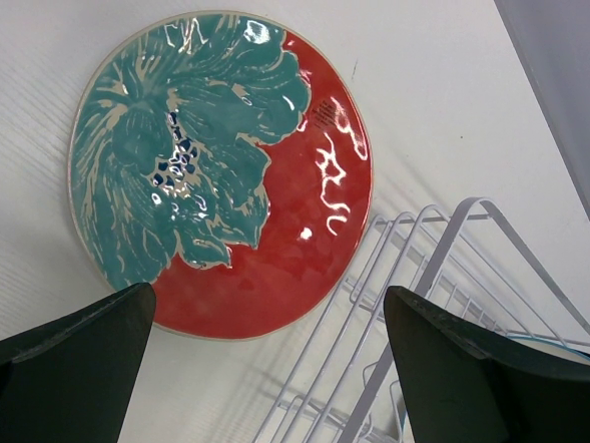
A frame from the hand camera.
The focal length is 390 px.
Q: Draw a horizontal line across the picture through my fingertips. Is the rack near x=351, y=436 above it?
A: no
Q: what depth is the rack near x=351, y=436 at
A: about 218 millimeters
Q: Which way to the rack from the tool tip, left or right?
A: right
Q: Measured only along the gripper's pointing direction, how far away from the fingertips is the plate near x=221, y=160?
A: about 131 millimeters
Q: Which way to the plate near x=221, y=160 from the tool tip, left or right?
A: left
